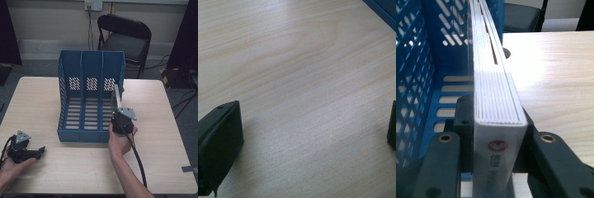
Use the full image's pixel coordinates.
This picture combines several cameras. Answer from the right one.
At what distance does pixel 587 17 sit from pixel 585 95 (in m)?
1.413

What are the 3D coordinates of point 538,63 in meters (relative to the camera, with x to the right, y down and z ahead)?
(0.076, -0.064, 0.333)

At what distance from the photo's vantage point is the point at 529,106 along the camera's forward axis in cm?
25.6

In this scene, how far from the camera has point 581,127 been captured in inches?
9.33

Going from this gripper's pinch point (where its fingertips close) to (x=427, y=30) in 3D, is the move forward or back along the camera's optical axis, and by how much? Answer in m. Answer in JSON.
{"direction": "forward", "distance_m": 0.116}

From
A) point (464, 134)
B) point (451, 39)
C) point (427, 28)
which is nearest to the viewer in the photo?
point (464, 134)

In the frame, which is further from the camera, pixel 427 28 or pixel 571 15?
pixel 571 15

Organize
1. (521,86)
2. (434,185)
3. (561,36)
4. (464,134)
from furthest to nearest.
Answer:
1. (561,36)
2. (521,86)
3. (464,134)
4. (434,185)

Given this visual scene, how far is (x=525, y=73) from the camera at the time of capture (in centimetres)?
30.9

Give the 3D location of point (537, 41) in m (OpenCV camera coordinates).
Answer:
(0.087, -0.120, 0.391)

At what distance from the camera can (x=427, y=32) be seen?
229 mm

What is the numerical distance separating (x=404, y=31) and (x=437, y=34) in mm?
95

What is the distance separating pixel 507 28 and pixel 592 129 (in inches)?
34.18

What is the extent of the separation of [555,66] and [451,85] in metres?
0.183

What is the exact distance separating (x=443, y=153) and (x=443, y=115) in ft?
0.579

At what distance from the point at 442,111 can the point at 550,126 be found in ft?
0.461

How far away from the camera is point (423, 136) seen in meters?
0.203

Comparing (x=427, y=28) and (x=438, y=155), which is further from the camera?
(x=427, y=28)

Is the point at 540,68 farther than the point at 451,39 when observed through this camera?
Yes

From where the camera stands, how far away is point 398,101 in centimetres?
14.0

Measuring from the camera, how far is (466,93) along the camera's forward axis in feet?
0.864

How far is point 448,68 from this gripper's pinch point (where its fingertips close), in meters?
0.201

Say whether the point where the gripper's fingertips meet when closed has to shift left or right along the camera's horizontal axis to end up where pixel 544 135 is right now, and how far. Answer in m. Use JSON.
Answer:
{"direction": "right", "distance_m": 0.027}

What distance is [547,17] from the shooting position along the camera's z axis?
1734 millimetres

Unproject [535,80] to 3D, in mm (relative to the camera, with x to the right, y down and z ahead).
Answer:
(63, -30, 298)

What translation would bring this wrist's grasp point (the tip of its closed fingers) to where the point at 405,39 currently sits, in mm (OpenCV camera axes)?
(-75, -61, 42)

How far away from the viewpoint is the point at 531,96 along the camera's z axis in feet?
0.891
